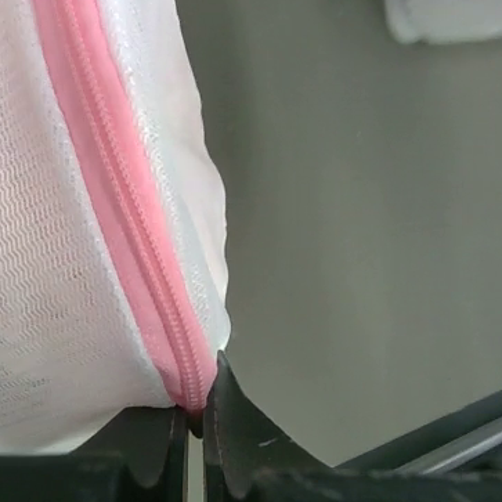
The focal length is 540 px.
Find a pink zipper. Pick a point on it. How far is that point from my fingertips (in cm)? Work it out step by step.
Where the fingertips would meet: pixel (195, 362), depth ≈ 14.9 cm
Pink zipper: pixel (123, 195), depth ≈ 8.8 cm
Ahead = object depth − fingertip depth = 8.8 − 14.9 = -6.1 cm
Right of the fingertips ≈ -1.2 cm
Down from the fingertips ≈ -3.5 cm
Straight-line distance = √(ahead² + right² + down²) = √((-6.1)² + (-1.2)² + (-3.5)²) = 7.1 cm
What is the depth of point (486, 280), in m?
0.48
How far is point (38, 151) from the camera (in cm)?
9.5
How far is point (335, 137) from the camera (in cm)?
38.5
